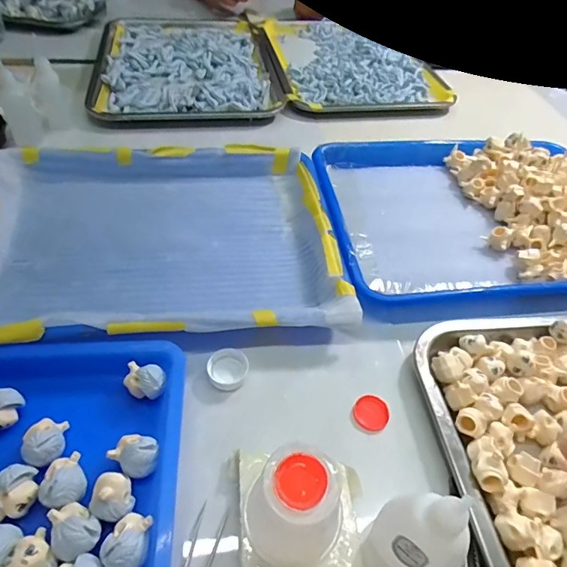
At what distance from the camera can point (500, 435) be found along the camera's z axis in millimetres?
288

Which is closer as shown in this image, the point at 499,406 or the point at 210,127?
the point at 499,406

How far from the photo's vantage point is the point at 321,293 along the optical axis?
0.364 metres

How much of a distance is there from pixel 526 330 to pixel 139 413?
31.8 centimetres

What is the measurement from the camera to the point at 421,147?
53.3 centimetres

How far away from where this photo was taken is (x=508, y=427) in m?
0.293

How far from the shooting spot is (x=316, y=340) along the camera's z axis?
346 mm

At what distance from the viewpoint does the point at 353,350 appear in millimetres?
345

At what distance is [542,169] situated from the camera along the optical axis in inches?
18.75

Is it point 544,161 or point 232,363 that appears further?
point 544,161

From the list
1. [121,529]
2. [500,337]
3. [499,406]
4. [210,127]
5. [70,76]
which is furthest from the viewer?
[70,76]

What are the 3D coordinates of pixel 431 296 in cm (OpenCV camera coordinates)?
(12.8, 1.1, 36.5)

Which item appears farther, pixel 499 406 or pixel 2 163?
pixel 2 163

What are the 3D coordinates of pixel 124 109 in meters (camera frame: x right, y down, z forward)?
(-0.217, -0.237, 0.576)

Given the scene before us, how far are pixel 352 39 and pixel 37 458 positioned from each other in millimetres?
803

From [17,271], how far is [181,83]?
0.413 m

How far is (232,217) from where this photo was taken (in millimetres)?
447

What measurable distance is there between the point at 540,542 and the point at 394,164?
40.8cm

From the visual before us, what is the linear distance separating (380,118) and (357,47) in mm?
207

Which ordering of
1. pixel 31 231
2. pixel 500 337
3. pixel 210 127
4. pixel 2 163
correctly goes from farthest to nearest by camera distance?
pixel 210 127
pixel 2 163
pixel 31 231
pixel 500 337

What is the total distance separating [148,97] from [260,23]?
0.339 metres

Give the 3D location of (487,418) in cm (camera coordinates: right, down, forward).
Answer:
(14.0, 9.3, 29.1)

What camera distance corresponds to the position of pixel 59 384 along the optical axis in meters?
0.296
